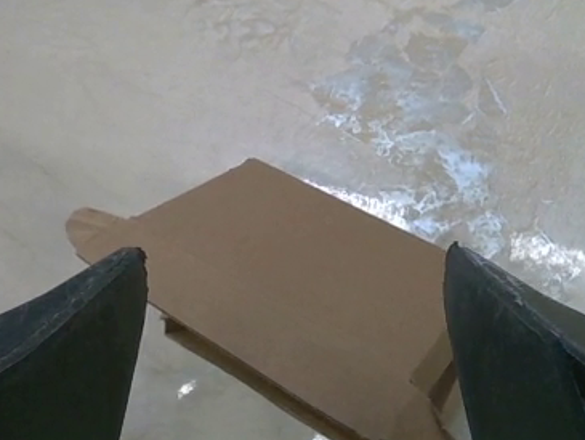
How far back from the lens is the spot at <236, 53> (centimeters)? approximately 35.1 cm
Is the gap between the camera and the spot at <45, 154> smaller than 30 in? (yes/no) yes
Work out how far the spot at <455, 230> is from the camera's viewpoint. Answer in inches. approximately 11.4 in
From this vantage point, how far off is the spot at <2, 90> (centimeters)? approximately 41.2 cm
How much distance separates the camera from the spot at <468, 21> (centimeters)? approximately 30.6 cm
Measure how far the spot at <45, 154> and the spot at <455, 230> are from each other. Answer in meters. approximately 0.252 m
